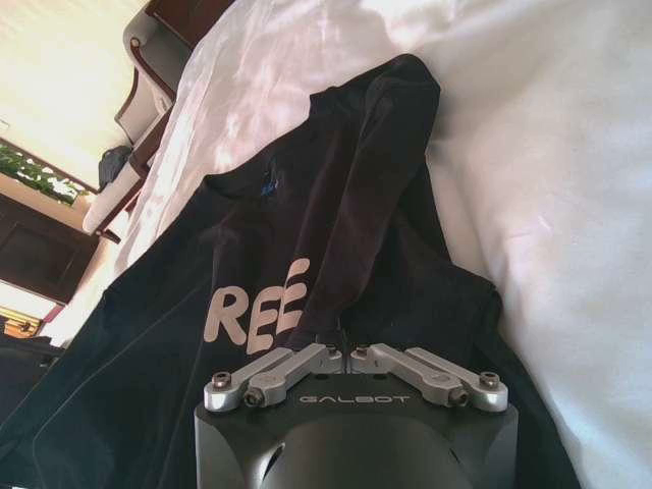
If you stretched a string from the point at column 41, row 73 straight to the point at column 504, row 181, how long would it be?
418.3 centimetres
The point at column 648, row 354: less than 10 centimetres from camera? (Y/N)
N
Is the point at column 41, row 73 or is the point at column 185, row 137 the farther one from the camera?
the point at column 41, row 73
